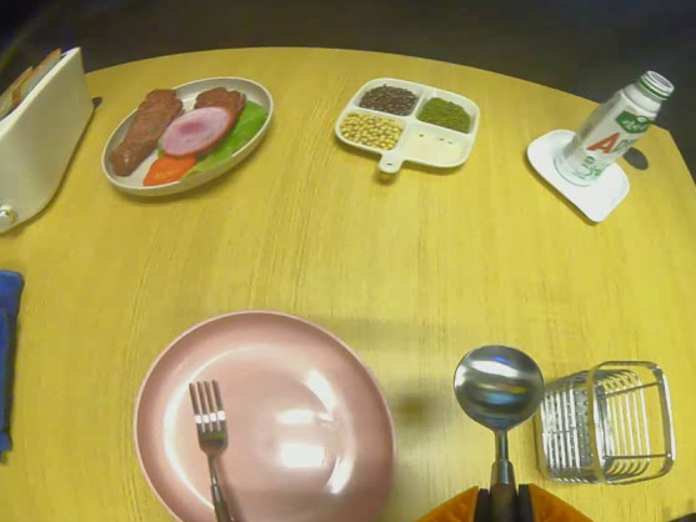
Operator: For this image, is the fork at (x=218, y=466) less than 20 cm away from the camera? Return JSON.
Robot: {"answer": false}
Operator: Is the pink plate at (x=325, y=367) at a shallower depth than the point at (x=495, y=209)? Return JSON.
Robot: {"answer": true}
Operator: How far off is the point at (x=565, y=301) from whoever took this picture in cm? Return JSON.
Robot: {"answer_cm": 36.8}
